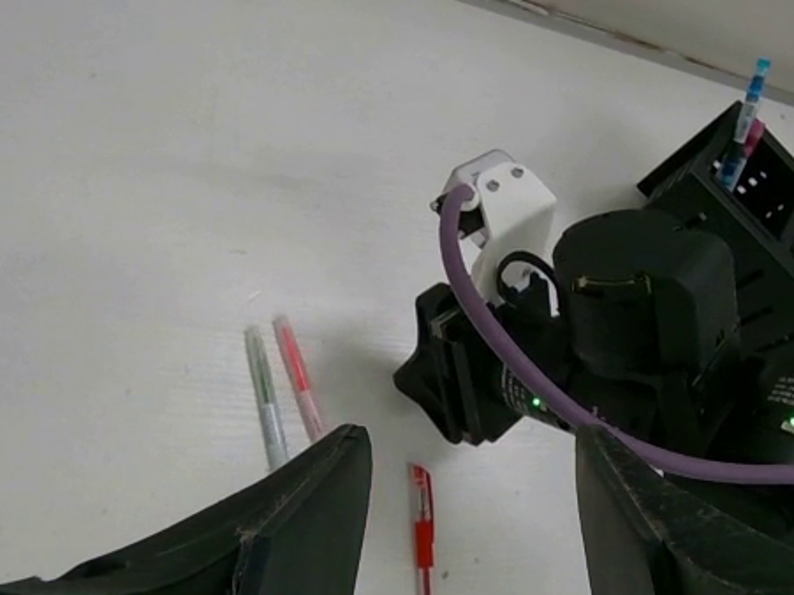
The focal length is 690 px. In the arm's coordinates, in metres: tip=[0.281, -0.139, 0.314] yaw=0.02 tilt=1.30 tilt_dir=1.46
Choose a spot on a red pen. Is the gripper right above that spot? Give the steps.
Red pen: at (425, 576)
Spot straight below the gripper: (261, 563)
Error right in the picture ≈ 0.102 m
Error up in the picture ≈ -0.004 m
Picture right, in the arm's axes = (cos(yaw), sin(yaw)) = (cos(0.02), sin(0.02)) = (1.000, 0.020)
Picture up, in the arm's axes = (-sin(yaw), cos(yaw)) = (-0.020, 1.000)
Move = error right * picture right + error up * picture up = 0.102 * (1.000, 0.020) + (-0.004) * (-0.020, 1.000) = (0.102, -0.002) m
New position = tip + move = (0.281, -0.139) + (0.102, -0.002) = (0.383, -0.141) m
Length of the move = sqrt(0.102^2 + (-0.002)^2) = 0.102 m
Lined up (within 0.02 m)? 0.102 >= 0.02, so no
